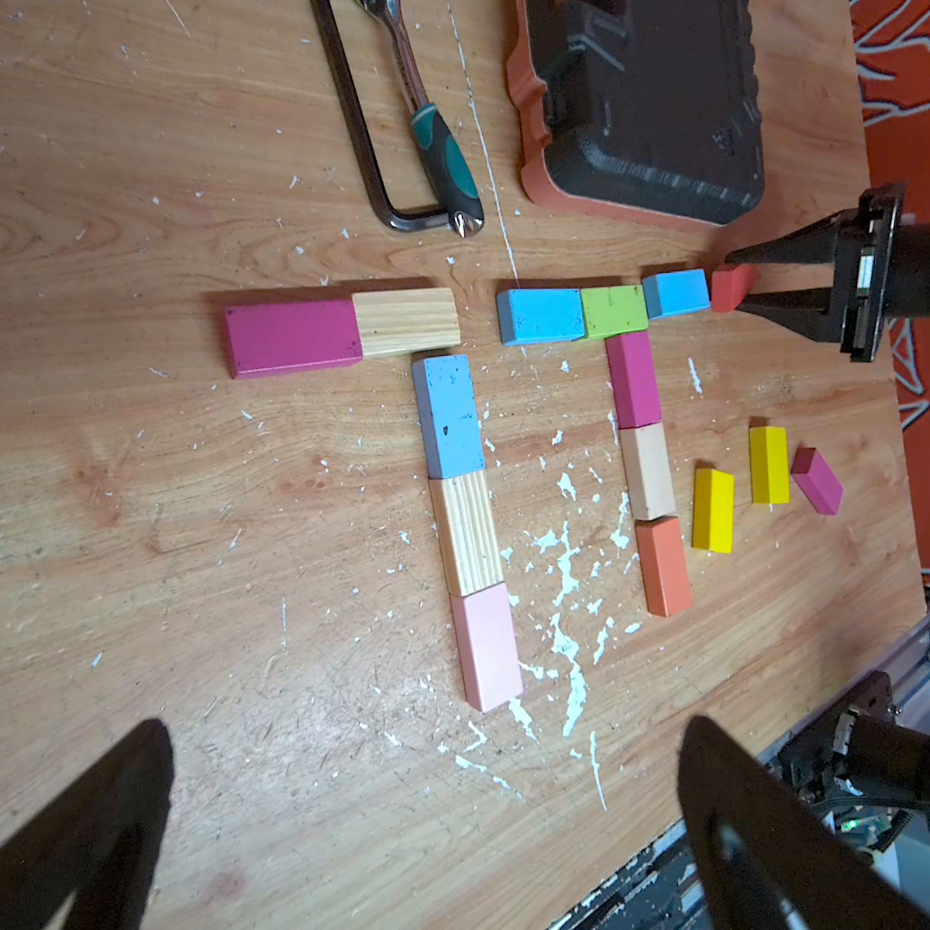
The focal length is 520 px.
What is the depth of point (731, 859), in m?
0.081
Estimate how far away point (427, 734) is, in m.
0.277
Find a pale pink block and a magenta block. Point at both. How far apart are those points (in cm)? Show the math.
Pale pink block: at (481, 611), depth ≈ 28.3 cm
Magenta block: at (280, 337), depth ≈ 23.5 cm
Gap in the image plane ≈ 16.2 cm
Depth gap = 28.3 - 23.5 = 4.8 cm
Total distance = sqrt(gap in the image plane^2 + depth gap^2) = sqrt(16.2^2 + 4.8^2) = 16.9 cm
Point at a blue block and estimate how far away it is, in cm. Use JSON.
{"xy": [440, 376], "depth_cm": 27.6}
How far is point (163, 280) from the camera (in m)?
0.225
